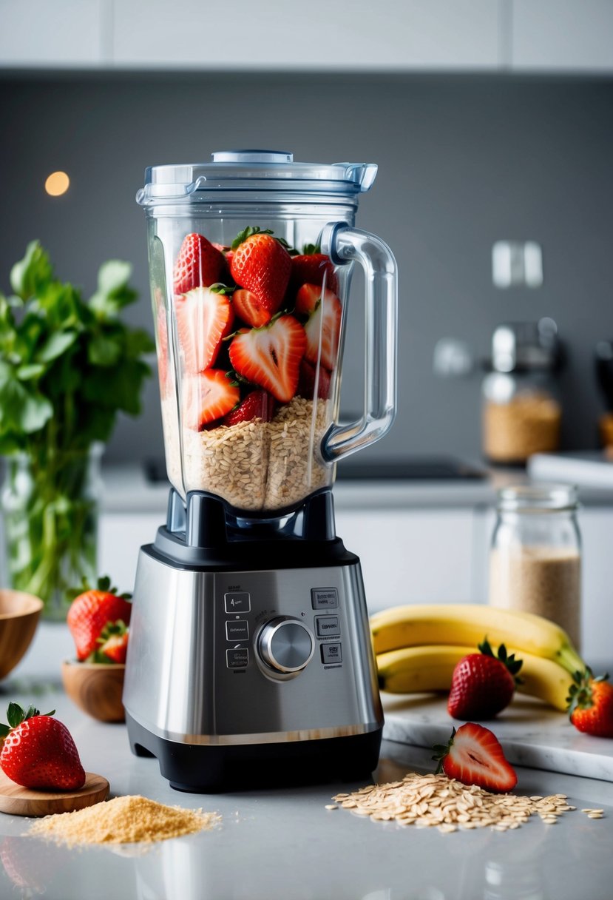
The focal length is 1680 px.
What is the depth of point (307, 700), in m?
1.035
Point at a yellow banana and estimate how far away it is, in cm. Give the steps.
Position in the image: (472, 630)
Opposite edges: (370, 619), (570, 641)
Size in the image = sqrt((570 - 370)**2 + (641 - 619)**2) = 201 px
True size ~ 14.6 cm
Depth = focal length * true size / size in the image = 1680 * 14.6 / 201 = 122.0 cm
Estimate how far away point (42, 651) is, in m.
1.376
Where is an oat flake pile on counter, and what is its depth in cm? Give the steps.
Position in the image: (453, 804)
Opposite edges: (334, 799), (601, 813)
Size in the image = sqrt((601 - 334)**2 + (813 - 799)**2) = 267 px
True size ~ 16.1 cm
Depth = focal length * true size / size in the image = 1680 * 16.1 / 267 = 101.3 cm
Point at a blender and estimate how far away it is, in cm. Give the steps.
Position in the image: (258, 474)
Opposite edges: (249, 780), (267, 150)
Size in the image = sqrt((267 - 249)**2 + (780 - 150)**2) = 630 px
True size ~ 39.3 cm
Depth = focal length * true size / size in the image = 1680 * 39.3 / 630 = 104.8 cm
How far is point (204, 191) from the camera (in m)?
1.052
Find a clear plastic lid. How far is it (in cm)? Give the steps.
Position in the image: (253, 178)
Opposite edges: (146, 181), (376, 172)
Size in the image = sqrt((376 - 146)**2 + (181 - 172)**2) = 230 px
True size ~ 14.4 cm
Depth = focal length * true size / size in the image = 1680 * 14.4 / 230 = 105.2 cm
